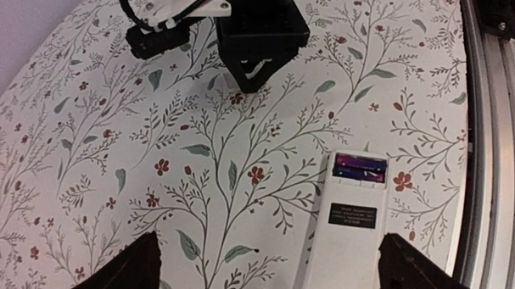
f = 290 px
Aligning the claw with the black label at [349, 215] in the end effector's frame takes 6 cm right and 8 cm down.
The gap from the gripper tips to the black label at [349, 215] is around 13 cm.
